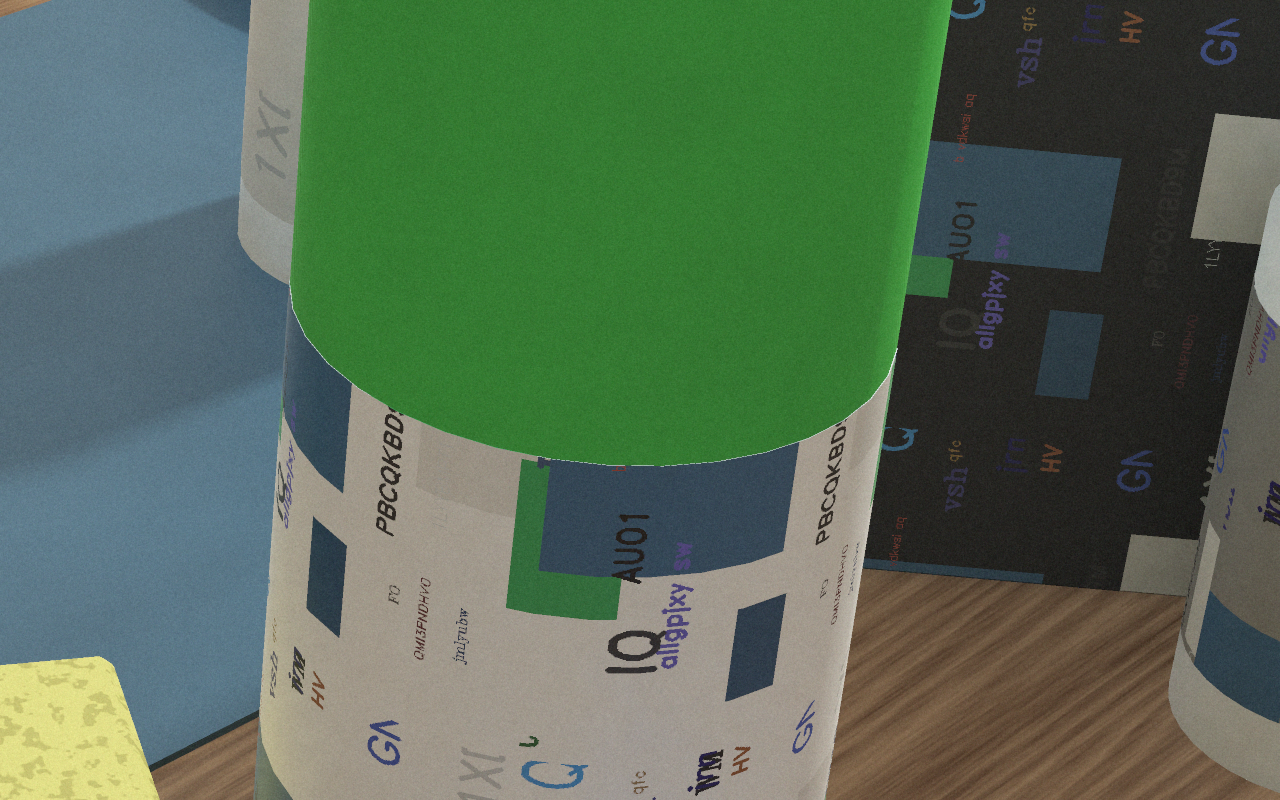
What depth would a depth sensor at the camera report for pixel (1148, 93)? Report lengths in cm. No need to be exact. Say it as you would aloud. seventy-six centimetres
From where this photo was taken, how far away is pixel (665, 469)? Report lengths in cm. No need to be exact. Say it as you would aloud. fifty-five centimetres
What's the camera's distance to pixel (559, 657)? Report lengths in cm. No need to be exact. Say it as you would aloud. fifty-six centimetres
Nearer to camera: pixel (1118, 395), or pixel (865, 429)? pixel (865, 429)
